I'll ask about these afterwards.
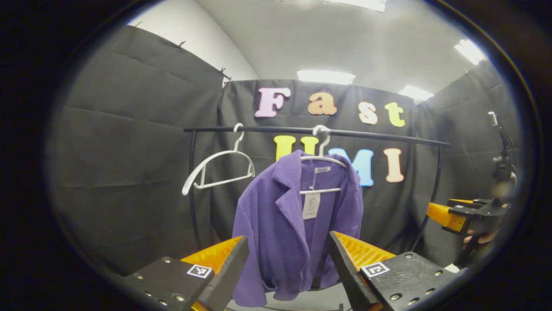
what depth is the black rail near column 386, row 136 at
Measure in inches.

14.2 in

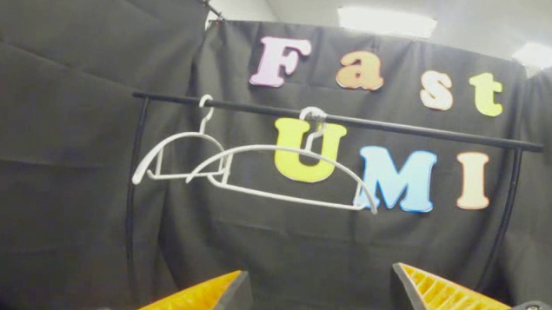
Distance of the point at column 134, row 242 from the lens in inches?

44.2 in

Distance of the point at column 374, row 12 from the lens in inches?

112.7 in

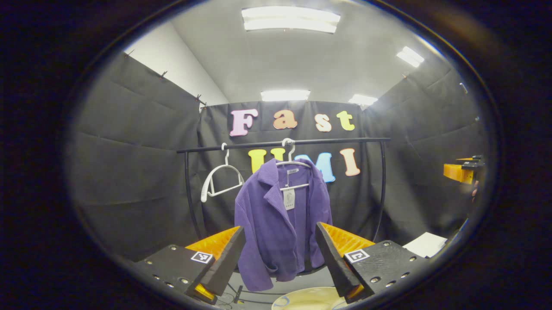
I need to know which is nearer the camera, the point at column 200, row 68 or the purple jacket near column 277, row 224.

The purple jacket near column 277, row 224

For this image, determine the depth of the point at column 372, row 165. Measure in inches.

47.2 in

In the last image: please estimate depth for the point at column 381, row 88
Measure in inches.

95.8 in

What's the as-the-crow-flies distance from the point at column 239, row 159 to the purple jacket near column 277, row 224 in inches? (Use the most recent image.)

38.8 in

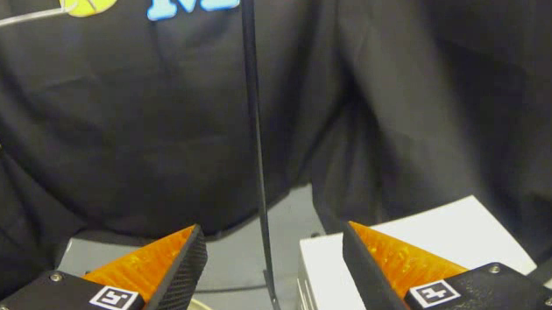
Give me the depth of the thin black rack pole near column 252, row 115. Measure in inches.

17.4 in

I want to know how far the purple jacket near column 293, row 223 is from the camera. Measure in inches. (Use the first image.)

10.5 in

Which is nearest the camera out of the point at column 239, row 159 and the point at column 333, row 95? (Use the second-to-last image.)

The point at column 239, row 159

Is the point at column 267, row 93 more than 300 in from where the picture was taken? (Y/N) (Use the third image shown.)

N

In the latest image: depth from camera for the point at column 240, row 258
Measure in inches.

51.2 in

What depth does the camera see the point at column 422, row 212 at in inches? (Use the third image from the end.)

44.4 in

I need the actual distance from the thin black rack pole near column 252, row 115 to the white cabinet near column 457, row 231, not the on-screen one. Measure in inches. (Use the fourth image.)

23.8 in

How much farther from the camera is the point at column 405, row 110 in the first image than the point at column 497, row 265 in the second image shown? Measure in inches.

8.1 in

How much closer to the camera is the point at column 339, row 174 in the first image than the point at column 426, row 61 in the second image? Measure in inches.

31.9 in

